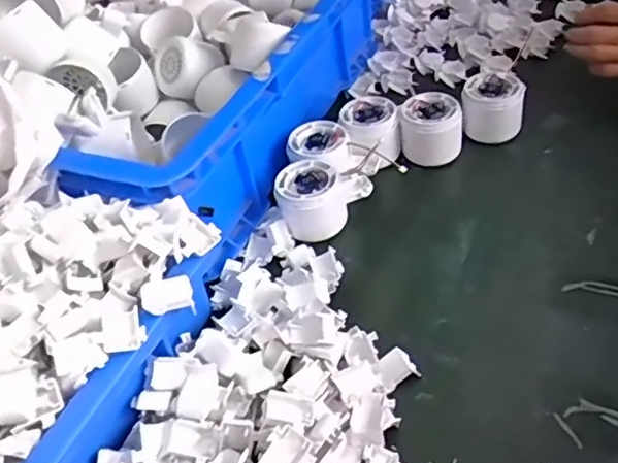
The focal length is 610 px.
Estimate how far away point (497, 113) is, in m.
0.586
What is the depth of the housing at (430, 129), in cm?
59.7
